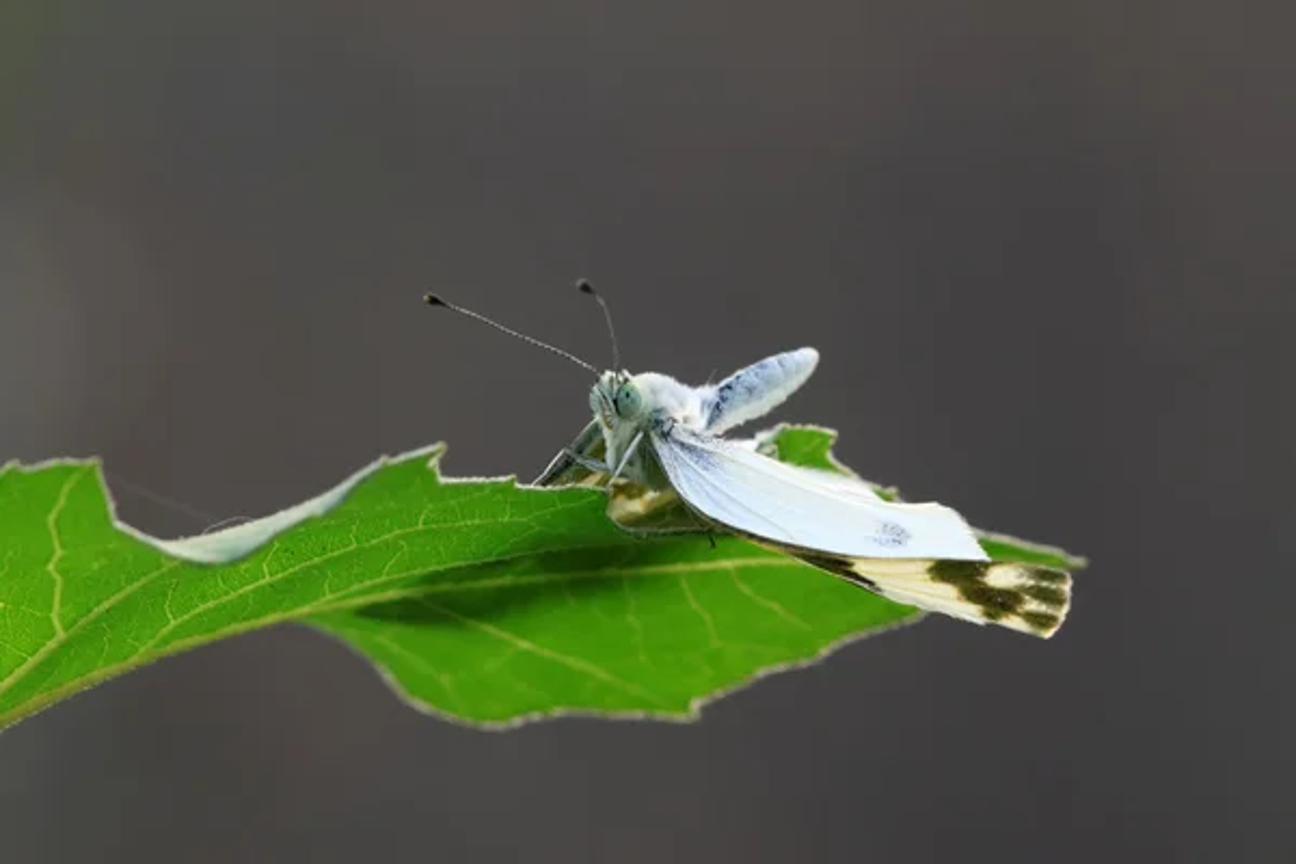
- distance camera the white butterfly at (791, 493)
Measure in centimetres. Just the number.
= 12
